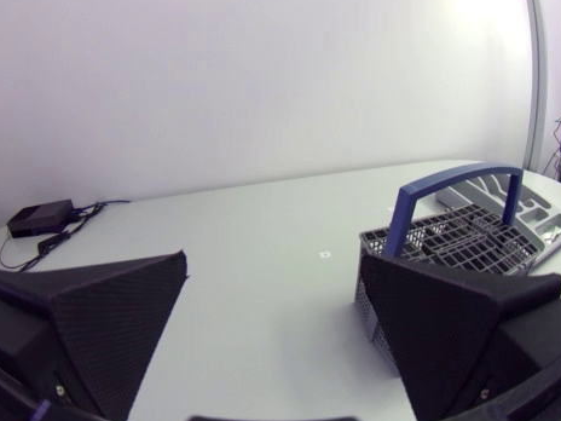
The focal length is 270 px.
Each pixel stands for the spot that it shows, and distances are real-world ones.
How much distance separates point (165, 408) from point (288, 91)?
74.1 cm

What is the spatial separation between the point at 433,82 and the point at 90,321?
1027 millimetres

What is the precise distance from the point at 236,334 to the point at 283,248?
0.678 ft

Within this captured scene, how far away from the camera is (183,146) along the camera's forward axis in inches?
28.12

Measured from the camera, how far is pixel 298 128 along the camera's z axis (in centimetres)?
75.7

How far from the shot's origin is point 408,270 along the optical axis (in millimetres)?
73

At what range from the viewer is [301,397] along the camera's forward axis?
25.4cm

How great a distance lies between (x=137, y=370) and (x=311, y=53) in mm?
775

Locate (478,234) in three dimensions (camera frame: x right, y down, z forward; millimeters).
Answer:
(253, 35, 285)

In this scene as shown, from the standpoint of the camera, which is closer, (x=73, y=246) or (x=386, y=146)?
(x=73, y=246)

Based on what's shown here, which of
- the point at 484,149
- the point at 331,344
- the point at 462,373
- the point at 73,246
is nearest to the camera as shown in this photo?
the point at 462,373

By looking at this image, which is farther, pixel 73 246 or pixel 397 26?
pixel 397 26

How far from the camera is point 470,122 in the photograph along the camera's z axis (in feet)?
2.845

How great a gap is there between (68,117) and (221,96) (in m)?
0.471

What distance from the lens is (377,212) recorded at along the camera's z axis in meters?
0.599

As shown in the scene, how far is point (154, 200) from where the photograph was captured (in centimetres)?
74.9

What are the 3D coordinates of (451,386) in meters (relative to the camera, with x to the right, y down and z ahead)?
(0.042, 0.044, 0.047)

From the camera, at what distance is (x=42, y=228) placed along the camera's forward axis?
56.4 centimetres

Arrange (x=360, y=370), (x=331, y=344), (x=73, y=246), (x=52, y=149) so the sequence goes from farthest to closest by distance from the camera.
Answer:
1. (x=52, y=149)
2. (x=73, y=246)
3. (x=331, y=344)
4. (x=360, y=370)

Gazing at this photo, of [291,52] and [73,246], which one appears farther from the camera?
[291,52]

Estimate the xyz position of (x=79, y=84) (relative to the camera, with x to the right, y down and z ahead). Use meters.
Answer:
(-0.563, -0.342, 0.552)

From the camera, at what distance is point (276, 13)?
0.590m

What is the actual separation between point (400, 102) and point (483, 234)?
0.639 m
